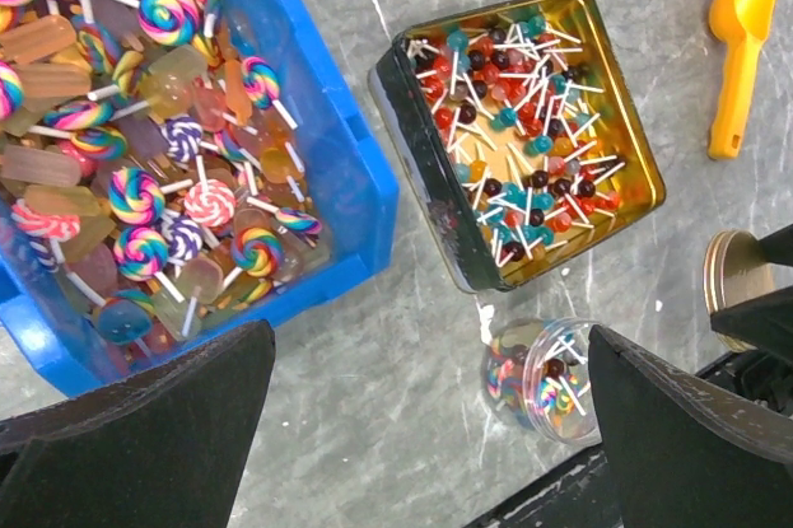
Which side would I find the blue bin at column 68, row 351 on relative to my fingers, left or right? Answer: left
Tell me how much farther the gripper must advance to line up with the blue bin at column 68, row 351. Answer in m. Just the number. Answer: 0.014
